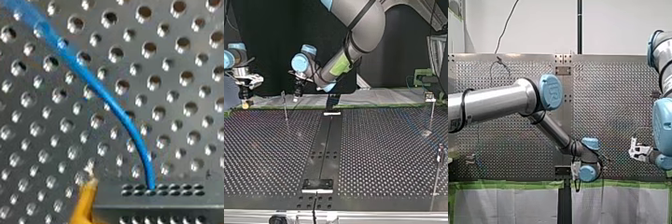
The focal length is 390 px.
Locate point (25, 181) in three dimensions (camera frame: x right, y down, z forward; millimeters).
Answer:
(-61, 49, 282)

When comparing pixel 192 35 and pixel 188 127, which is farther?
pixel 188 127

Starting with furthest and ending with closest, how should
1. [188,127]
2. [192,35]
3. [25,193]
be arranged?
[25,193]
[188,127]
[192,35]

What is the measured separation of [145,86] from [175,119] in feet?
0.094

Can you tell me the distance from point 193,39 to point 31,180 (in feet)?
0.477

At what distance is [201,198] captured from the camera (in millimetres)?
119

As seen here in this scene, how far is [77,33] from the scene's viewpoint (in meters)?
0.237

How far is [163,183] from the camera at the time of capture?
0.130 metres

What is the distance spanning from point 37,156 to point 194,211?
0.173m

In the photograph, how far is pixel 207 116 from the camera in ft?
0.816

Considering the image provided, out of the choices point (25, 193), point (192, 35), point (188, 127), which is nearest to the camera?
point (192, 35)

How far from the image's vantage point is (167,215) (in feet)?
0.385

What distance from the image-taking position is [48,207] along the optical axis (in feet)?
0.936

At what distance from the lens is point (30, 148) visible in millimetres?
269

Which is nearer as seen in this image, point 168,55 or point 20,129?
point 168,55

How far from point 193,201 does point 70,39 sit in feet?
0.485

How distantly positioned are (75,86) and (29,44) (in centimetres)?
3.6

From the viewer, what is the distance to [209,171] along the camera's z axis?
25.6 cm

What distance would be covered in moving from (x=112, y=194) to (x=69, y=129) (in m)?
0.140

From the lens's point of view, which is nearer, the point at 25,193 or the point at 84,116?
the point at 84,116

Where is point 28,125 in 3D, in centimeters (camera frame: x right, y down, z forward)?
(-5.4, 0.9, 26.3)

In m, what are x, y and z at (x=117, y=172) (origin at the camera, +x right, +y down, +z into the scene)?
(0.004, 0.042, 0.268)

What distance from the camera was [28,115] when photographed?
26.1 centimetres
